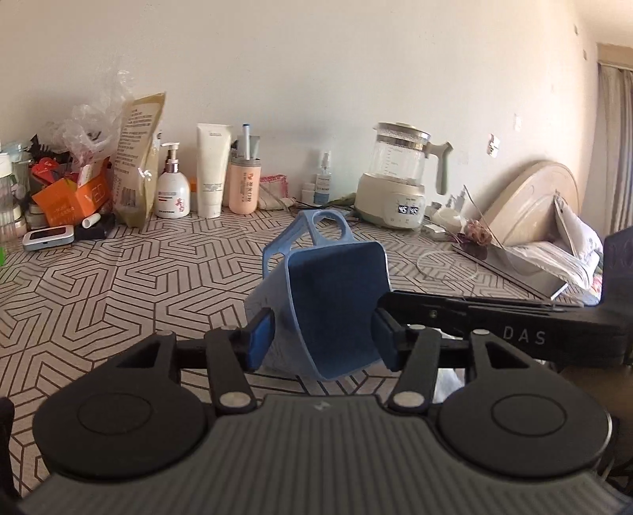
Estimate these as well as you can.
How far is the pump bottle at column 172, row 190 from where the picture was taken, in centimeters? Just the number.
49.1
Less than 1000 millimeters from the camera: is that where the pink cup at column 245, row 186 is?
Yes
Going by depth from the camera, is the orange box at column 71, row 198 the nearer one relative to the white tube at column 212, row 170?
Yes
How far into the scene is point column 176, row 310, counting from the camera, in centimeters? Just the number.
26.5
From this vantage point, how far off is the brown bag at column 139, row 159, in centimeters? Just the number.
38.7
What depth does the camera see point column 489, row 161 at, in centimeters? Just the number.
101.3
